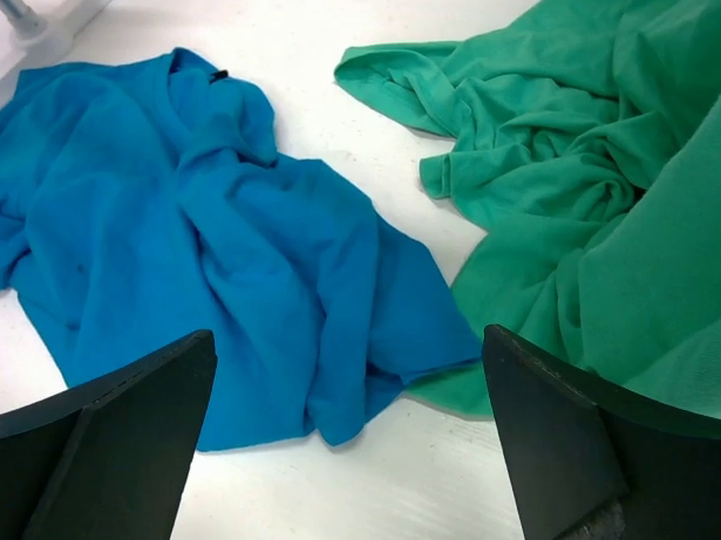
(1) Is it the case that the spot at (164, 45) is closer to the camera than the spot at (198, 452)?
Solution: No
(2) Tell me the distance from the camera to the spot at (301, 241). (in millimeters) Use a full sentence.
Solution: Along the camera's viewing axis, the spot at (301, 241) is 276 millimetres out.
(3) Does the spot at (379, 232) sit beyond the 500 millimetres mark from the camera?
Solution: No
(4) Who's closer to the camera, the spot at (325, 532) or the spot at (529, 380)? Use a full sentence.
Solution: Looking at the spot at (325, 532) and the spot at (529, 380), what sits nearer the lens is the spot at (529, 380).
(5) What's the range from the camera to the spot at (188, 69) in millimeters? Use a full sentence.
Solution: In this image, the depth of the spot at (188, 69) is roughly 425 millimetres.
(6) What's the length of the vector from the spot at (325, 532) to the spot at (529, 380) in millimeters? Use a full sentence.
Solution: The segment joining the spot at (325, 532) and the spot at (529, 380) has a length of 183 millimetres.
(7) How distant is the spot at (188, 69) from the spot at (198, 452) in millimeters? Use a full sentence.
Solution: In the real scene, the spot at (198, 452) and the spot at (188, 69) are separated by 335 millimetres, point to point.
